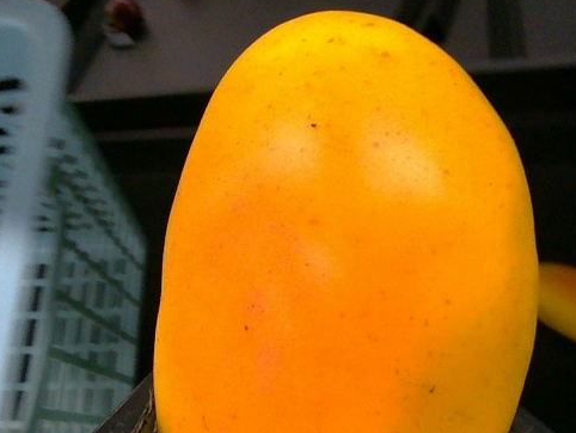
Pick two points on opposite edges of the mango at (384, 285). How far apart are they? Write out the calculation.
Actual size ≈ 5.6 cm
Edge pixels: (163, 285), (537, 285)
Size in the image = 537 − 163 = 374 px
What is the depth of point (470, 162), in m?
0.064
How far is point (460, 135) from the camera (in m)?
0.065
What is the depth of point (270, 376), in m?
0.064
